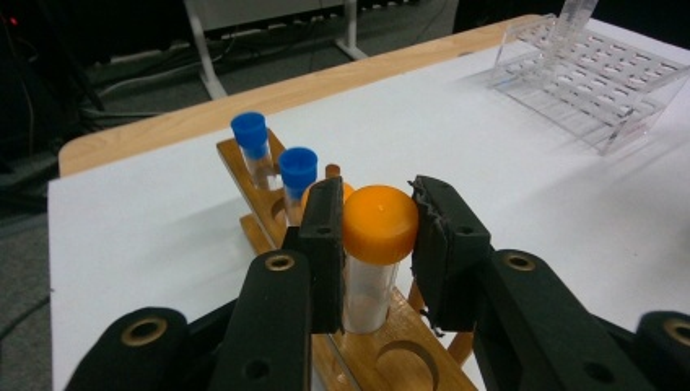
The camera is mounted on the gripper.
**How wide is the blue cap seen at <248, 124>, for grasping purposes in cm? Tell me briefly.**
Just about 1.5 cm.

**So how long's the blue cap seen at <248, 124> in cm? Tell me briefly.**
Roughly 2.2 cm.

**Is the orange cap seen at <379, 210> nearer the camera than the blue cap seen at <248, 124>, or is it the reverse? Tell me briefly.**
The orange cap, I think.

